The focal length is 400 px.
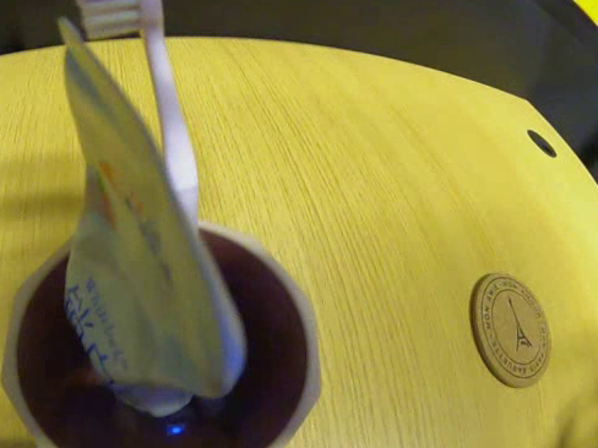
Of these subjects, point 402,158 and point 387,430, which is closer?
point 387,430

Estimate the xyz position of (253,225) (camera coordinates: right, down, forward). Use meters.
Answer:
(-0.026, 0.001, 0.223)

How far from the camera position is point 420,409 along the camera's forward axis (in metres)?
0.192

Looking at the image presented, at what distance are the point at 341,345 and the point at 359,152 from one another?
16.8 centimetres

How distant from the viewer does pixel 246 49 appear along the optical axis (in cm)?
34.8

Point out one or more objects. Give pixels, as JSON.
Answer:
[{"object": "round brown coaster", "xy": [511, 328]}, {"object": "beige cup", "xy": [293, 340]}, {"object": "toothpaste tube", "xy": [137, 265]}, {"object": "white toothbrush", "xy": [163, 82]}]

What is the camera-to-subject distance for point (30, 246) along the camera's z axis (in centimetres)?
16.8

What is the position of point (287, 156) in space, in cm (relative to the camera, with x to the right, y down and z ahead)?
(-0.6, -5.3, 26.8)

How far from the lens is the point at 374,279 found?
230 millimetres

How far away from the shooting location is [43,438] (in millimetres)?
60

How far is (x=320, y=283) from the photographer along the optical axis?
21.5 cm

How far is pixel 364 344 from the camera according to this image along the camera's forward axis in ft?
0.665

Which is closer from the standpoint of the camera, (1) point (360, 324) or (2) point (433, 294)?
(1) point (360, 324)

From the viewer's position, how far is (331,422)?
0.171 metres

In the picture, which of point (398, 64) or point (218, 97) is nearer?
point (218, 97)

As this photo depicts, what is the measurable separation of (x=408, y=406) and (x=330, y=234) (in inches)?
4.75

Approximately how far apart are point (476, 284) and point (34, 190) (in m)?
0.297
